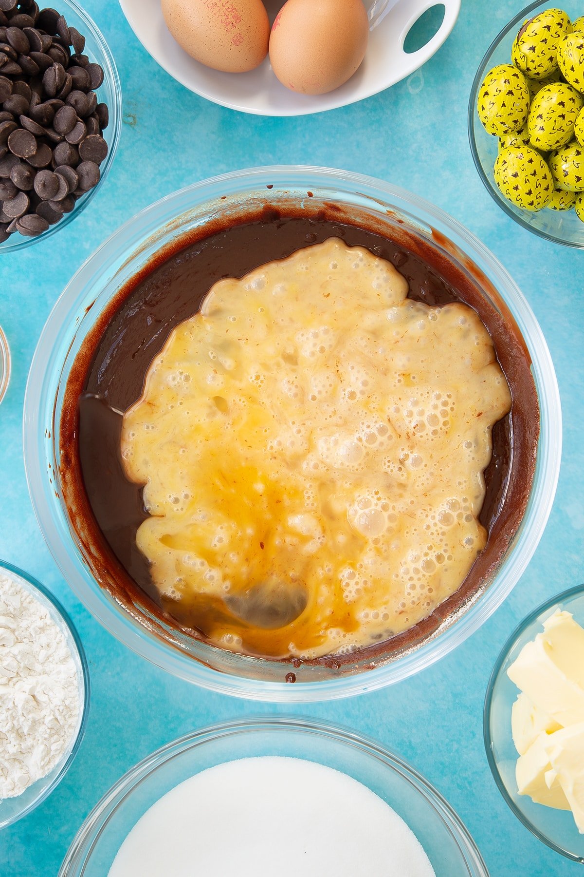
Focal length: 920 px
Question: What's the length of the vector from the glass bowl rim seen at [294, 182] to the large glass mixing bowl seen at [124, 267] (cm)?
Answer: 8.1 centimeters

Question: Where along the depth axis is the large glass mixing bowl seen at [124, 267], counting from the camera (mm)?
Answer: 395 millimeters

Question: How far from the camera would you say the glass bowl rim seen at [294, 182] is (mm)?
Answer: 390 millimeters

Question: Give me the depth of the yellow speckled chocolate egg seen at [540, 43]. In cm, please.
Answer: 35.9 centimeters

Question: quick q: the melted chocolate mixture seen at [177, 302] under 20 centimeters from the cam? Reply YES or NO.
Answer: NO

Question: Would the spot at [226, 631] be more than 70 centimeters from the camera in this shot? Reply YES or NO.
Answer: NO

